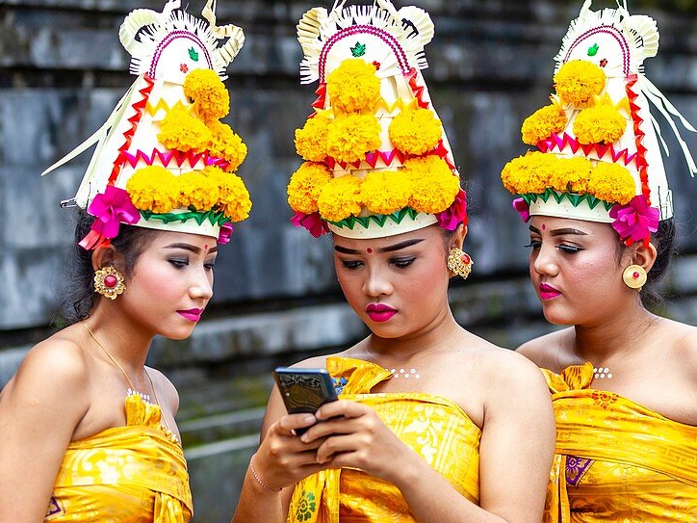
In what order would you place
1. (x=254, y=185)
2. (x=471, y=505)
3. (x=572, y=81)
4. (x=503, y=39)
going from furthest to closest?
(x=503, y=39) > (x=254, y=185) > (x=572, y=81) > (x=471, y=505)

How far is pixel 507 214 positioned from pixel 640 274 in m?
6.91

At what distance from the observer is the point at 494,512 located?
5.39 meters

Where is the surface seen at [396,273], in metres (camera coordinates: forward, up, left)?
(5.70, -0.03, -0.11)

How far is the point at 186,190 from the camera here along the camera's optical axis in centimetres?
558

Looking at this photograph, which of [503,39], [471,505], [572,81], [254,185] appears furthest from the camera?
[503,39]

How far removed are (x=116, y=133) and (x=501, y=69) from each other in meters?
7.13

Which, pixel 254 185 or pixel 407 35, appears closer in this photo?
pixel 407 35

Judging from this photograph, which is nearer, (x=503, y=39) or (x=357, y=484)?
(x=357, y=484)

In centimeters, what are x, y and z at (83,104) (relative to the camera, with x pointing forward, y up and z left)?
(932, 58, 98)

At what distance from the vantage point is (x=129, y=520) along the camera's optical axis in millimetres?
5477

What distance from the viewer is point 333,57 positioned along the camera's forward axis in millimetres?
5919

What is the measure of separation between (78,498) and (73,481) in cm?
4

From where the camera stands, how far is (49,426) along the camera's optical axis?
17.3 ft

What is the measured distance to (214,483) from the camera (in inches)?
379

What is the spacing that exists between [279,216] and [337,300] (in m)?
0.73

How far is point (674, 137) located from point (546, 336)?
7.31 metres

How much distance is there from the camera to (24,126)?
352 inches

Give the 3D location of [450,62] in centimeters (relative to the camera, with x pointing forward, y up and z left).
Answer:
(1222, 97, -50)

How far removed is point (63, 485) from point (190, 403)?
4.55 meters

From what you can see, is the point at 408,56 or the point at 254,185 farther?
the point at 254,185

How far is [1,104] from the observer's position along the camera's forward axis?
28.8ft

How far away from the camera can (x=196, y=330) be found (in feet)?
33.1
